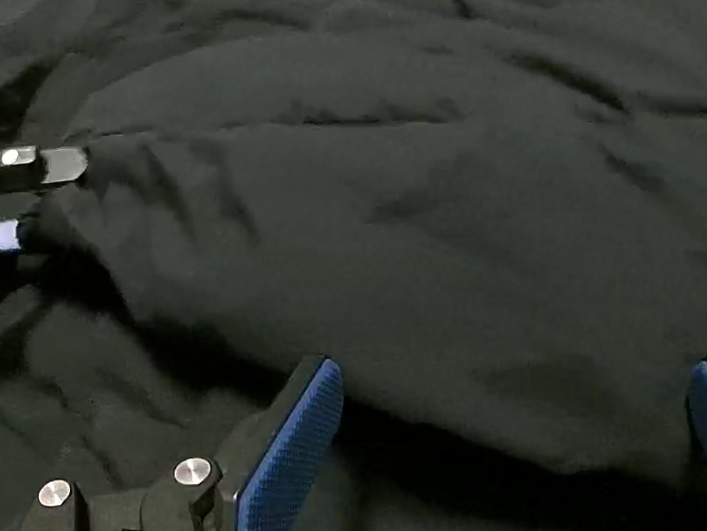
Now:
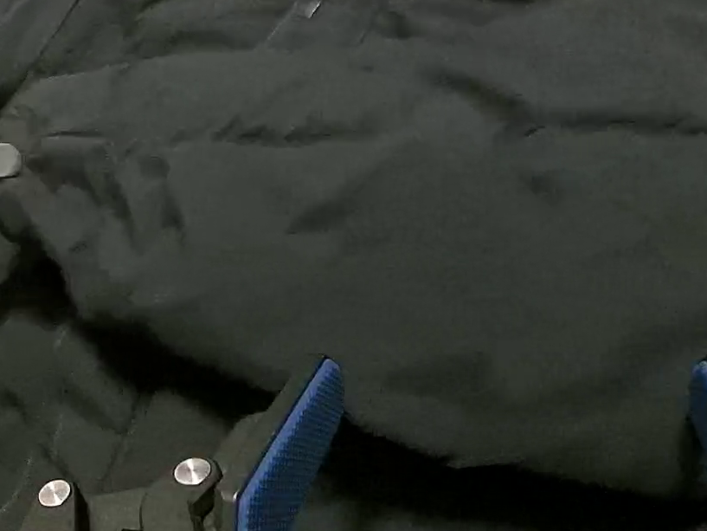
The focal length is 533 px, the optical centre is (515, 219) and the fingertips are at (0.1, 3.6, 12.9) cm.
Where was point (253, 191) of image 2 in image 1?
[319, 177]
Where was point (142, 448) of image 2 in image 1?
[197, 440]
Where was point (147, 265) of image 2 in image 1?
[202, 257]
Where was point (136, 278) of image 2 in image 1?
[190, 271]
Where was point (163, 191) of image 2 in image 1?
[220, 179]
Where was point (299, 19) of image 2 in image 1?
out of view
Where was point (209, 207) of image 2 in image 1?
[271, 194]
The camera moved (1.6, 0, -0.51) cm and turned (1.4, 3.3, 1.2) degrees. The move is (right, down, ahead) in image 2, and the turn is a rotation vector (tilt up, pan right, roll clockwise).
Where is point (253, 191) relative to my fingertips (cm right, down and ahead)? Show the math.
In image 1: (319, 177)
Lens distortion: too large to triangulate
Depth ≈ 15.0 cm
Right of the camera ≈ -8.1 cm
Down from the camera ≈ -0.9 cm
Offset = (right, down, depth) - fingertips = (-8.1, -0.9, 15.0) - (0.1, 3.6, 12.9) = (-8.2, -4.5, 2.1) cm
Between the fingers? no
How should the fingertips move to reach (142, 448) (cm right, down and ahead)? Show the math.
In image 1: (197, 440)
Lens distortion: too large to triangulate
Depth ≈ 13.6 cm
Right of the camera ≈ -12.7 cm
Down from the camera ≈ 7.8 cm
Offset = (right, down, depth) - fingertips = (-12.7, 7.8, 13.6) - (0.1, 3.6, 12.9) = (-12.8, 4.2, 0.7) cm
Between the fingers? no
